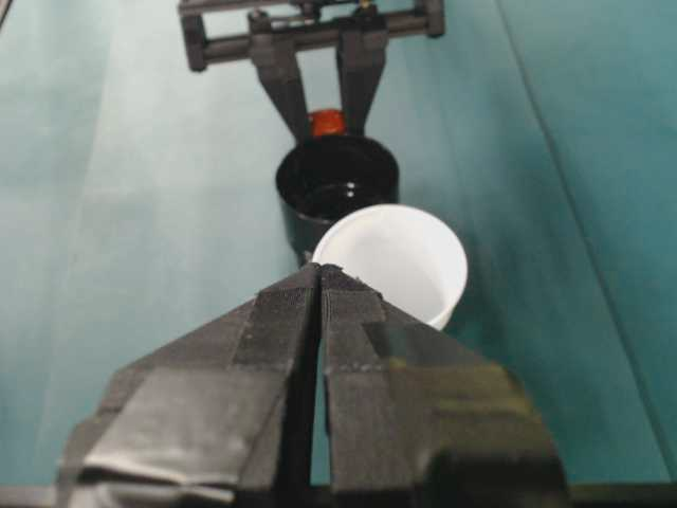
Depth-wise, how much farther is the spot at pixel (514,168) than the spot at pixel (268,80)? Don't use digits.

nine centimetres

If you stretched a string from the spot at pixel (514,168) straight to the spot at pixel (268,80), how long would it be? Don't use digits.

eighteen centimetres

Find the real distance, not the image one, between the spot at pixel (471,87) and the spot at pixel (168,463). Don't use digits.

forty-nine centimetres

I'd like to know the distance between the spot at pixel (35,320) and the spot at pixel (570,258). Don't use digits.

thirty-four centimetres

